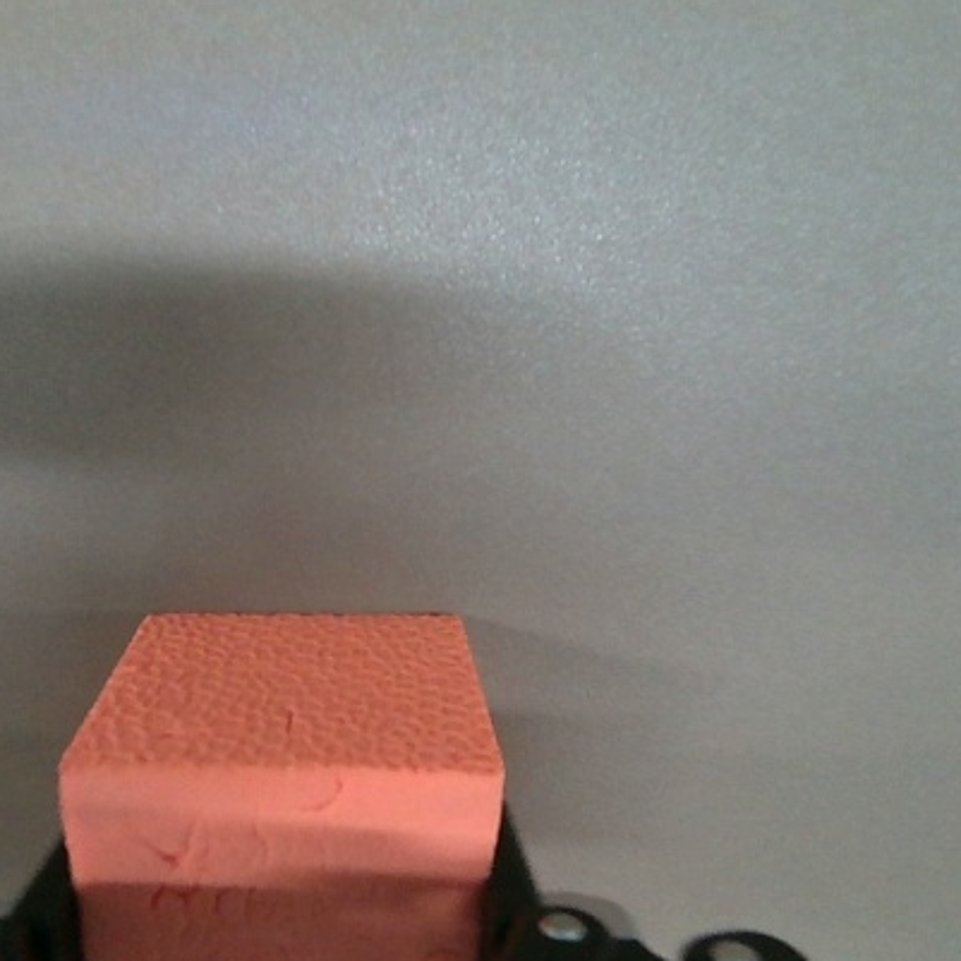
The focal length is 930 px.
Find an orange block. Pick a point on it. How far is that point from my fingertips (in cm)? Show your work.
Where the fingertips would meet: at (297, 873), depth: about 16.4 cm
Orange block: at (281, 782), depth: about 12.4 cm
Forward = object depth - fingertip depth = 12.4 - 16.4 = -4.0 cm
Right of the fingertips: about 0.1 cm
Down from the fingertips: about -2.7 cm
Straight-line distance = sqrt(forward^2 + right^2 + down^2) = sqrt((-4.0)^2 + 0.1^2 + (-2.7)^2) = 4.8 cm
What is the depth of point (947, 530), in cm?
16.1
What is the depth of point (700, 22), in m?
0.140
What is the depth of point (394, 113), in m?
0.142
